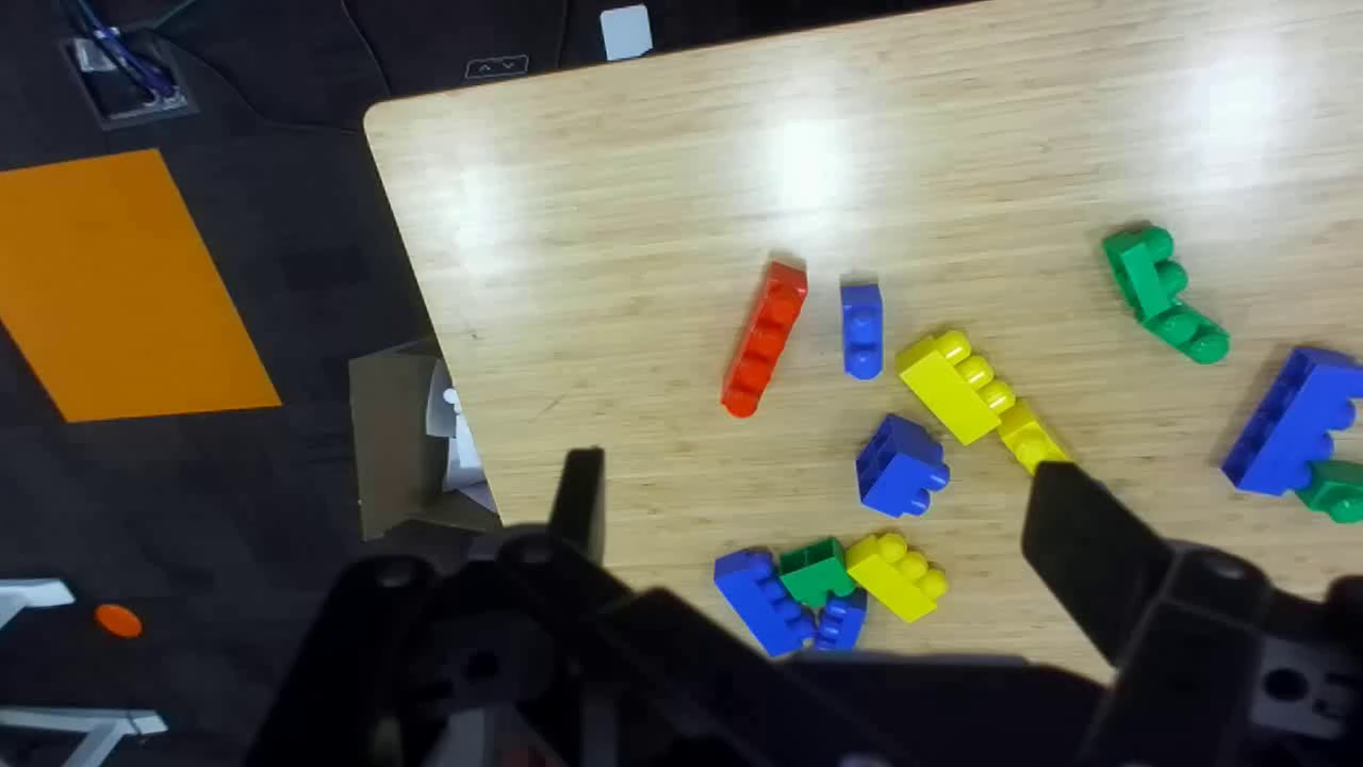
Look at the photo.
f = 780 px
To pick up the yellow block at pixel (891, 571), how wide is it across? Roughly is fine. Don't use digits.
sixty-four millimetres

